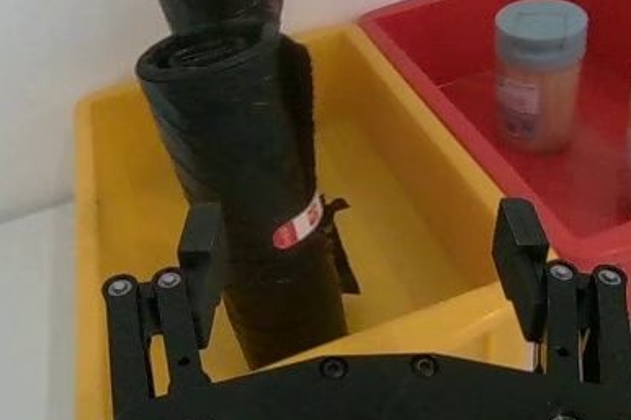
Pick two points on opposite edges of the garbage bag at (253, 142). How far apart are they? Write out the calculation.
Actual size ≈ 5.0 cm
Edge pixels: (173, 162), (314, 127)
Size in the image = √((314 − 173)² + (162 − 127)²) = 145 px
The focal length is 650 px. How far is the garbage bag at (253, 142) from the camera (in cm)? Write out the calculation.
Distance = focal length × actual size ÷ size in the image = 650 × 5.0 ÷ 145 = 22.4 cm
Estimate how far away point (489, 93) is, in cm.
45.5
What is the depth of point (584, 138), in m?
0.405
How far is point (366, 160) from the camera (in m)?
0.415
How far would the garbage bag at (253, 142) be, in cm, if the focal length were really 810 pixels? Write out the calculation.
Distance = focal length × actual size ÷ size in the image = 810 × 5.0 ÷ 145 = 27.9 cm
